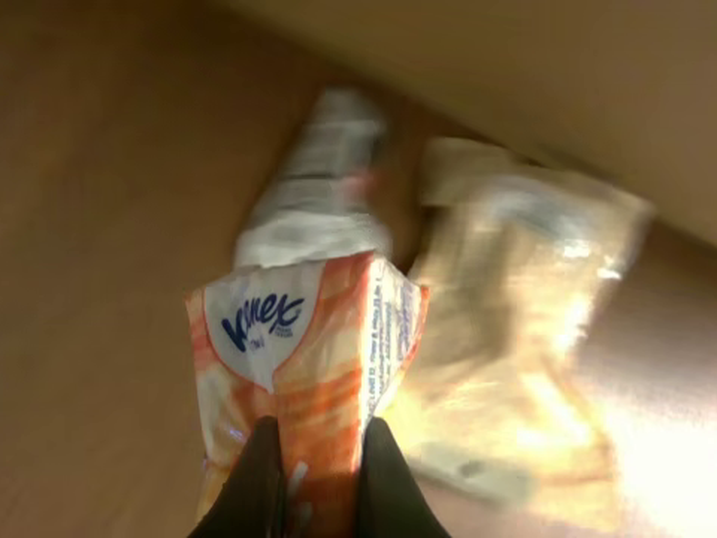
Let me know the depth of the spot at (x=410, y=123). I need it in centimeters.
It's 34.8 centimeters away.

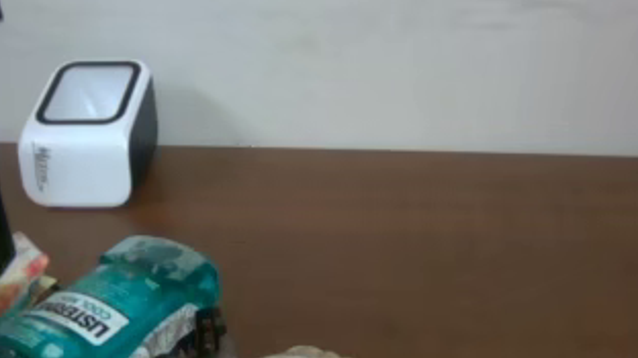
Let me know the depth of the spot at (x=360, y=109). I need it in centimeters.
It's 61.6 centimeters away.

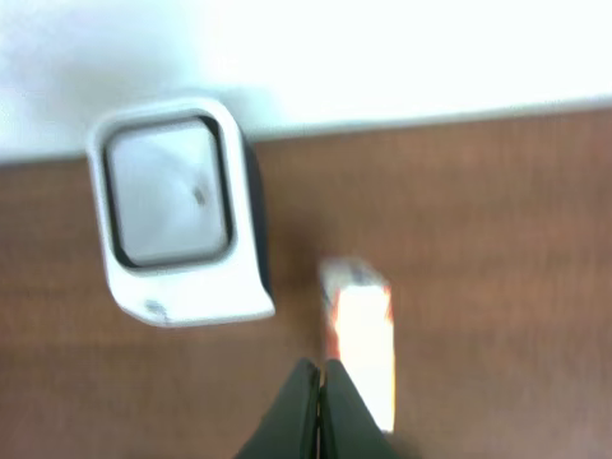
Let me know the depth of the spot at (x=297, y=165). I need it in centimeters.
It's 30.7 centimeters away.

